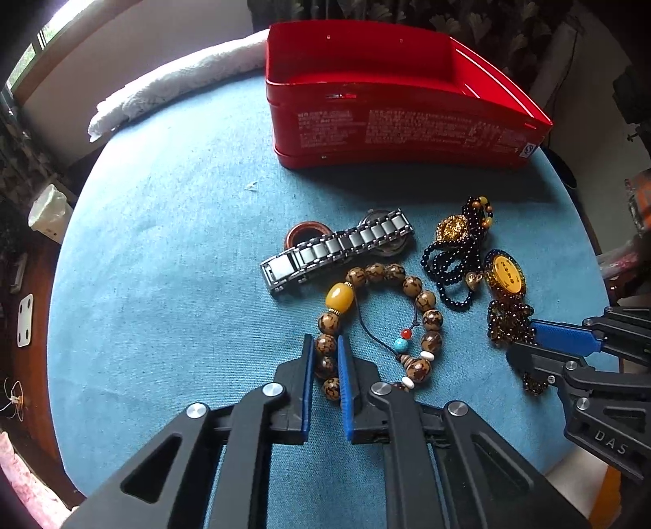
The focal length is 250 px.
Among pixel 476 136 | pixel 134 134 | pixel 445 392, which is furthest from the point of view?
pixel 134 134

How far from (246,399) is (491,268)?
151mm

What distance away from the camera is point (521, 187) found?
0.563 feet

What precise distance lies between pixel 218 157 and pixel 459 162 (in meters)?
0.201

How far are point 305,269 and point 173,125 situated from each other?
0.235 m

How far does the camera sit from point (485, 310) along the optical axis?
0.431ft

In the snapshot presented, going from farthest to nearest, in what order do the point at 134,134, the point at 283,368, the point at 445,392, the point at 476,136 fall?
the point at 134,134
the point at 476,136
the point at 445,392
the point at 283,368

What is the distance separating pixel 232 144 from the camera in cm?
17.9

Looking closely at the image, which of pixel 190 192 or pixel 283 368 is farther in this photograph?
pixel 190 192

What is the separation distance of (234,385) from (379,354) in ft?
0.257

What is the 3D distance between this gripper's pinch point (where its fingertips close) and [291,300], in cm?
2.9

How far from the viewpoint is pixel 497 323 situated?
0.121 meters

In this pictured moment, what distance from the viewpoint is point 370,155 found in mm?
162

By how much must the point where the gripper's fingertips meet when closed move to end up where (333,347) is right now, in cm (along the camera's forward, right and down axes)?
(-1.6, 0.4, -0.2)

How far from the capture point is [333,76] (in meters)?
0.226

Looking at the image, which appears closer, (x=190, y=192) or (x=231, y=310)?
(x=231, y=310)

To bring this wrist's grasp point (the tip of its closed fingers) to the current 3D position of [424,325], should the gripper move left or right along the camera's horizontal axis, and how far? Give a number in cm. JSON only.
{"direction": "right", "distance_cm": 5.3}

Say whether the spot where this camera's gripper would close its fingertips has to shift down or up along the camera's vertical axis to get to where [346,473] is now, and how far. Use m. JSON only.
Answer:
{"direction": "down", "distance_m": 0.067}

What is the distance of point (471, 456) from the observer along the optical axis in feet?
0.136

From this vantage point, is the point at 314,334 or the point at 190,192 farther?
the point at 190,192

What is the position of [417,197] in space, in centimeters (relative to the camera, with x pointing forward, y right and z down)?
(16.0, 6.4, -5.6)

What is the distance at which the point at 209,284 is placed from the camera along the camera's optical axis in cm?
13.6

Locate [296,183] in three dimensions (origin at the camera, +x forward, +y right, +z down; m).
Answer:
(0.163, -0.020, -0.064)

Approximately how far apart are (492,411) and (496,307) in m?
0.064

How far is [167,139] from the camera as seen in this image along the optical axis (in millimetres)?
189

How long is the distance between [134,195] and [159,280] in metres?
0.099

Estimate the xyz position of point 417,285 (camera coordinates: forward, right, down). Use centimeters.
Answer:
(13.0, 5.0, 0.5)
